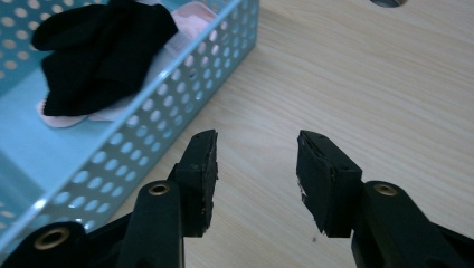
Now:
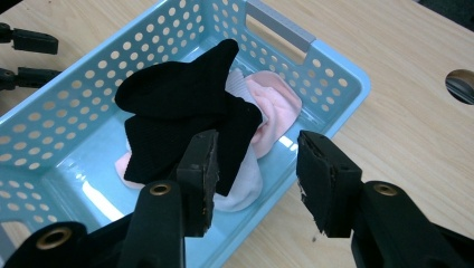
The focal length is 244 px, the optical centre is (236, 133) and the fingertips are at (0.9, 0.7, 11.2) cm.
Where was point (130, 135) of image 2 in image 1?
[48, 74]
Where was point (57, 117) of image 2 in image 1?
out of view
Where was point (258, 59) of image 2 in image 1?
out of view
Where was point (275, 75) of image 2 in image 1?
[198, 3]
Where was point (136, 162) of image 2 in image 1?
[55, 97]
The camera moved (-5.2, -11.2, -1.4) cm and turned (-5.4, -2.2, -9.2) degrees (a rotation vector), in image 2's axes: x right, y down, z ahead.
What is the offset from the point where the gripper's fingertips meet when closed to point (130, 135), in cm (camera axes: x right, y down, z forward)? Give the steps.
Match in image 1: (48, 74)
Lens distortion: small
Corrected for the turn = (48, 74) rotated by (5.4, 2.2, 9.2) degrees = (70, 22)
Parallax in y = 22 - 135 = -113 px
Pixels from centre = 22 - 133 = -111 px
Depth = (focal length · move down - pixels from centre · move ahead) / parallax = (244 · (-11.2) - (-111) · (-1.4)) / (-113) = (-2732.8 - 155.4) / (-113) = -2888.2 / (-113) = 25.6 cm
Right of the camera = (x - centre x) · depth / focal length = (130 - 236) · 25.6 / 244 = -11.1 cm
Down from the camera = (y - centre y) · depth / focal length = (135 - 133) · 25.6 / 244 = 0.2 cm
From the fingertips = (right, down, depth) - fingertips = (-11.1, 0.2, 25.6) - (0.9, 0.7, 11.2) = (-12.0, -0.5, 14.4) cm
Between the fingers? no
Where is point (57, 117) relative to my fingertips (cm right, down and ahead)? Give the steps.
Match in image 1: out of view, so can't triangulate
Depth by eye ≈ 23.2 cm
Right of the camera ≈ -17.2 cm
Down from the camera ≈ -1.5 cm
From the fingertips = (right, down, depth) - fingertips = (-17.2, -1.5, 23.2) - (0.9, 0.7, 11.2) = (-18.1, -2.2, 12.0) cm
Between the fingers? no
